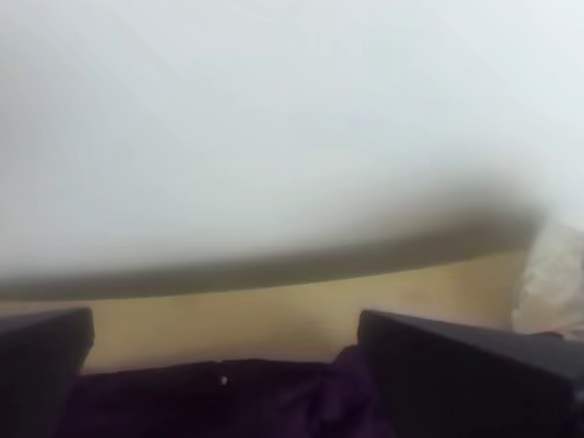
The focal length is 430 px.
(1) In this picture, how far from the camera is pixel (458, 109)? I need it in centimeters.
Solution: 50.1 cm from the camera.
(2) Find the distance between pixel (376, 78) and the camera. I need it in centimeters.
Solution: Roughly 47.9 cm.
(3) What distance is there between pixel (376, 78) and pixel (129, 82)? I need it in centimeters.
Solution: I'd say 29.9 cm.
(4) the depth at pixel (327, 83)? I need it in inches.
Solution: The camera is 19.2 in from pixel (327, 83).
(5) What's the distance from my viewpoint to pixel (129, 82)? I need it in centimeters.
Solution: Somewhere near 49.0 cm.
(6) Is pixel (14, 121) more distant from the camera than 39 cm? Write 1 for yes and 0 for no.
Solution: 1
